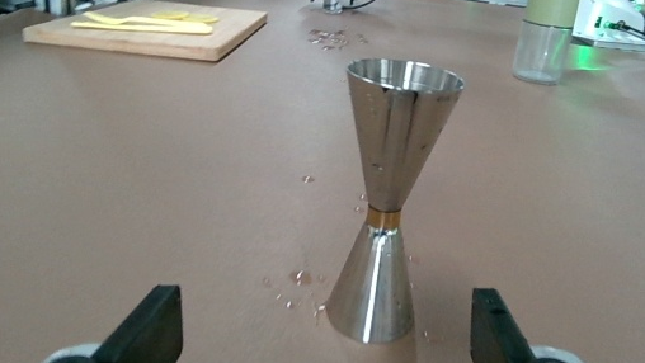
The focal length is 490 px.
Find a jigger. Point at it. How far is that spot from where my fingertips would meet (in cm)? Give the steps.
Where the fingertips would meet: at (329, 296), depth ≈ 16.4 cm
Jigger: at (404, 99), depth ≈ 17.4 cm
Forward = object depth − fingertip depth = 17.4 − 16.4 = 1.0 cm
Right of the fingertips ≈ 2.6 cm
Down from the fingertips ≈ -6.6 cm
Total distance = √(forward² + right² + down²) = √(1.0² + 2.6² + (-6.6)²) = 7.2 cm
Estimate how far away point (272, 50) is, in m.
0.711
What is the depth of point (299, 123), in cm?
45.1
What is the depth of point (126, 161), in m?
0.343
